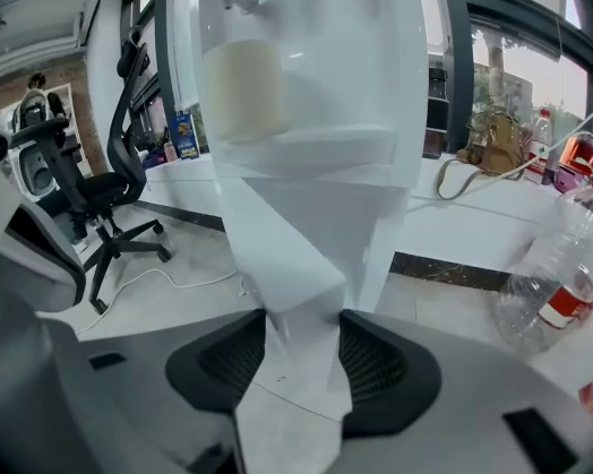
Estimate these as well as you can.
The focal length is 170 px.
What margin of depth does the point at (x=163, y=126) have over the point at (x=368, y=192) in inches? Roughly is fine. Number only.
36
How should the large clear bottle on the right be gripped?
Gently, so it doesn't get crushed
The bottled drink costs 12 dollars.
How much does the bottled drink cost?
12 dollars
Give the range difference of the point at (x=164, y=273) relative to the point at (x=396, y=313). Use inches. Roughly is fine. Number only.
9
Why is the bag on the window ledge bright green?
It isn't green; it's brown
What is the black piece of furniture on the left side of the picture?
An office chair
